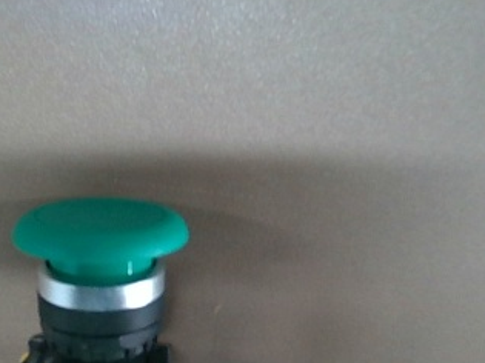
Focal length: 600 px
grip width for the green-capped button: 3.6 centimeters
